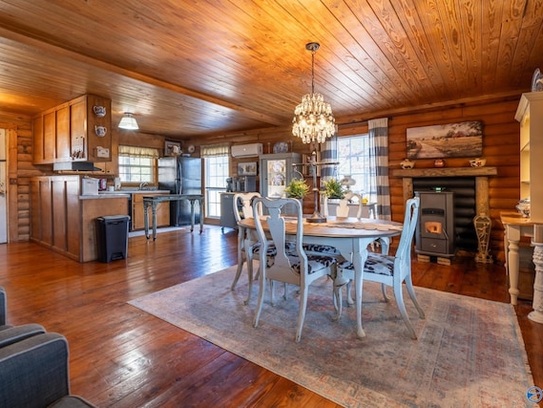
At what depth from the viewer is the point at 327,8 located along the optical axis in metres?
2.13

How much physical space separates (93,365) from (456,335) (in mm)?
2396

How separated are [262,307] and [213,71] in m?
2.54

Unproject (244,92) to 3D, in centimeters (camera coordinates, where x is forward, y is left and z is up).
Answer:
(409, 36, 152)

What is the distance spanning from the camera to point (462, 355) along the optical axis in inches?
72.2

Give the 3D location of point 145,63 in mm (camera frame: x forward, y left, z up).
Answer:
(3152, 1306, 1459)

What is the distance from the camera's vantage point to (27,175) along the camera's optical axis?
5.61m

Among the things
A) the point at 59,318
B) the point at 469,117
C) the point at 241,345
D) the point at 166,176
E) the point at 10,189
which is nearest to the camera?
the point at 241,345

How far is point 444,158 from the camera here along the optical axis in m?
4.46

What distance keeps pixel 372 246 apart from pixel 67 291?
3962 millimetres

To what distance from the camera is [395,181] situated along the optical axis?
4941 millimetres

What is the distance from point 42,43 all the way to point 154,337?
8.69 feet

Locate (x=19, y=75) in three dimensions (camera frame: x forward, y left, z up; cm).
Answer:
(344, 282, 143)

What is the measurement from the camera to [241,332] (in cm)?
220

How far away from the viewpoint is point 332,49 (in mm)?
2747

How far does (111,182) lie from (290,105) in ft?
14.5

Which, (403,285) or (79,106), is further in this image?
(79,106)

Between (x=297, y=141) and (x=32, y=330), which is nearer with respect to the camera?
(x=32, y=330)

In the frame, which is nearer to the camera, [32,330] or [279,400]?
[32,330]

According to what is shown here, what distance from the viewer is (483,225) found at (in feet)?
13.3

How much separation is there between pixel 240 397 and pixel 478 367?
4.54 feet

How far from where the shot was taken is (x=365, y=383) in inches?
63.5

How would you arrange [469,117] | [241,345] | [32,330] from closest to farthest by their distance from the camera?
[32,330]
[241,345]
[469,117]
